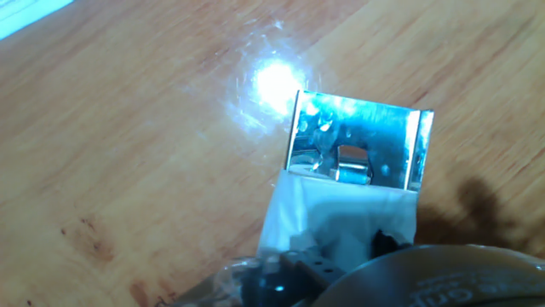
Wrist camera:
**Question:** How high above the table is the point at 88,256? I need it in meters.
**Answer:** The point at 88,256 is 0.000 m above the table.

